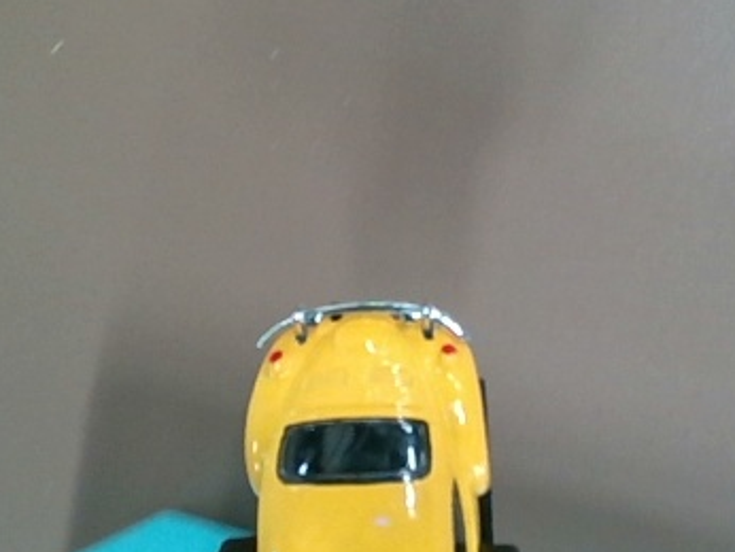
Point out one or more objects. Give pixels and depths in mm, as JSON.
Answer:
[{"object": "car", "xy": [366, 512], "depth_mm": 136}]

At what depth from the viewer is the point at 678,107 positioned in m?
0.308

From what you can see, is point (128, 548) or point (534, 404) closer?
point (128, 548)

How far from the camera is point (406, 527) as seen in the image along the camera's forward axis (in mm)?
136

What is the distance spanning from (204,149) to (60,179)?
66mm

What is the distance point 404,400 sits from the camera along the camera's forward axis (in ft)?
0.467

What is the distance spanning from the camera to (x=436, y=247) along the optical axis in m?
0.330

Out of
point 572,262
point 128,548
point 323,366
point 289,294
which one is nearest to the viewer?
point 323,366

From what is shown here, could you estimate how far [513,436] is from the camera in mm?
328

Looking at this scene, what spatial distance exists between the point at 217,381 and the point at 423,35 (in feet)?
0.544

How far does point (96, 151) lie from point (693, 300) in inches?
9.94

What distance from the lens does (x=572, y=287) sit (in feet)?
1.050

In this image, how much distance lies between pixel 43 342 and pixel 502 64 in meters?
0.228

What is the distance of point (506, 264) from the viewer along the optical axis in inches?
12.79

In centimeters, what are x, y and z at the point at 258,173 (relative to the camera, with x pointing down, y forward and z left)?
(-4.2, 34.3, 4.4)

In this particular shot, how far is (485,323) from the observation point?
1.075 ft

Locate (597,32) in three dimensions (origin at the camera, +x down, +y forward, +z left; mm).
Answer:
(-94, 312, -89)

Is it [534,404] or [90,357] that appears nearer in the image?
[534,404]
